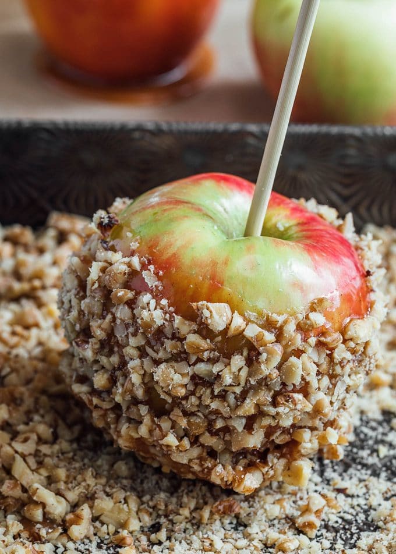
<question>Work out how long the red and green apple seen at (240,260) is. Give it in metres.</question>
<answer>Approx. 0.070 m</answer>
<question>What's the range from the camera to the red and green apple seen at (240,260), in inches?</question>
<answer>Approx. 12.3 in</answer>
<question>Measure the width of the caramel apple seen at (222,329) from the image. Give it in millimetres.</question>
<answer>Approx. 86 mm</answer>
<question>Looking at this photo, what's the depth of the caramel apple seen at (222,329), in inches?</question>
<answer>Approx. 12.2 in</answer>
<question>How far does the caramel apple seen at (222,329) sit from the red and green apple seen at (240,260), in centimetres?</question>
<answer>Approx. 1.9 cm</answer>
